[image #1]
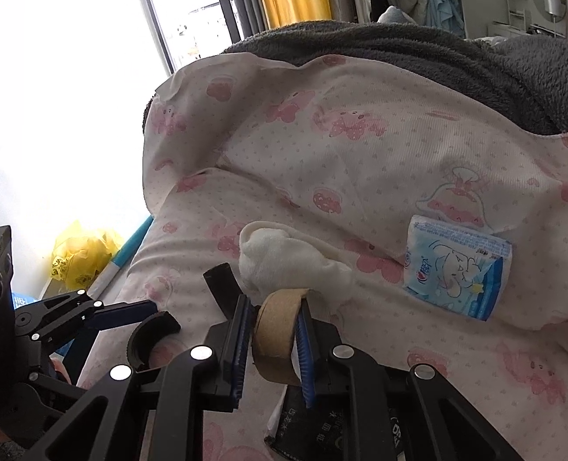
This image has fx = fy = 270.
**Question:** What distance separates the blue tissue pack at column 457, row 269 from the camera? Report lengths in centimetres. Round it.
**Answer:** 14

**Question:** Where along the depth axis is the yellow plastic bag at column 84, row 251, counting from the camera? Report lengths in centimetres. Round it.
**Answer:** 82

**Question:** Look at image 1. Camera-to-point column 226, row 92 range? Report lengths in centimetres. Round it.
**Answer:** 27

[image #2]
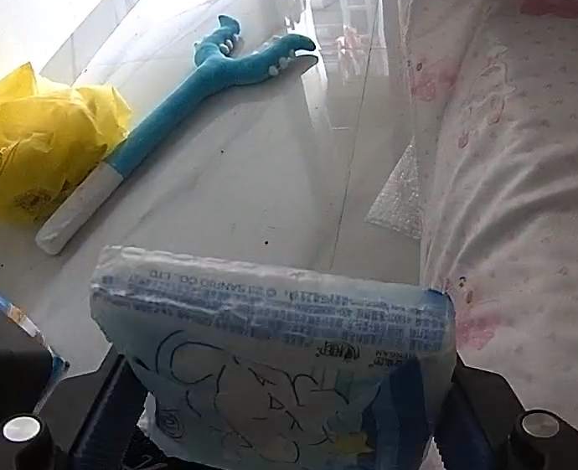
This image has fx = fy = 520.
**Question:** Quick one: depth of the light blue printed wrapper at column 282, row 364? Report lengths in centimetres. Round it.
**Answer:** 9

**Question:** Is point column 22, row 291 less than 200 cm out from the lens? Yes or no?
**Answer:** yes

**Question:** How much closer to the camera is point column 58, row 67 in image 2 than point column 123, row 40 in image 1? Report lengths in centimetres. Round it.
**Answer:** 18

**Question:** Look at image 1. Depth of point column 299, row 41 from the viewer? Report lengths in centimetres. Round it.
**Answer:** 26

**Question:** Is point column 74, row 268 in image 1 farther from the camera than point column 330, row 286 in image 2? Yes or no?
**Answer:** yes

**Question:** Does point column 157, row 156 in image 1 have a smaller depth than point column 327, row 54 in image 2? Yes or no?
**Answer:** yes

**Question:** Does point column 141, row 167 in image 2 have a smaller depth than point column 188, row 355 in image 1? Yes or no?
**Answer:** no

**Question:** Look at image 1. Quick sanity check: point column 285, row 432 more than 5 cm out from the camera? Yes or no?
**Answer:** yes

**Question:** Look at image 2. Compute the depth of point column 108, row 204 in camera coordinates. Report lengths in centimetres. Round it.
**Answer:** 85

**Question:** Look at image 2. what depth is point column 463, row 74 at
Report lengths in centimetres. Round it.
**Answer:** 29

